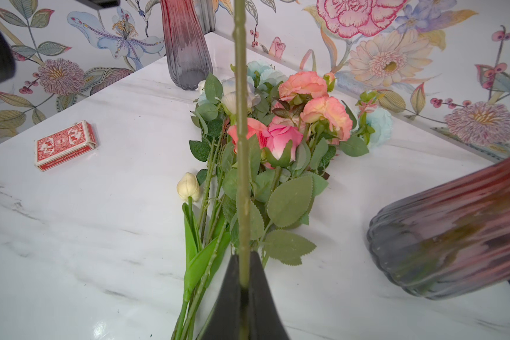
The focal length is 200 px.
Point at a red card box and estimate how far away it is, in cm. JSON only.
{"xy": [74, 140], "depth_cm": 37.3}
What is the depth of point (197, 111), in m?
0.36
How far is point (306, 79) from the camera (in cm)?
29.4
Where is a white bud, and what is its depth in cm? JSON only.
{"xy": [187, 186], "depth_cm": 29.6}
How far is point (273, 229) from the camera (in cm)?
25.3
